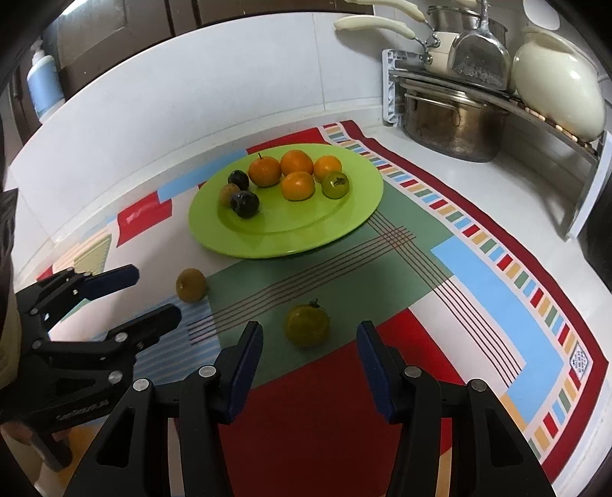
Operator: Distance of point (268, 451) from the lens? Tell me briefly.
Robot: Estimated at 0.107 m.
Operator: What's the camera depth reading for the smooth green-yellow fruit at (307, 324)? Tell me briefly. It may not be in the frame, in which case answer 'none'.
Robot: Somewhere near 0.138 m.
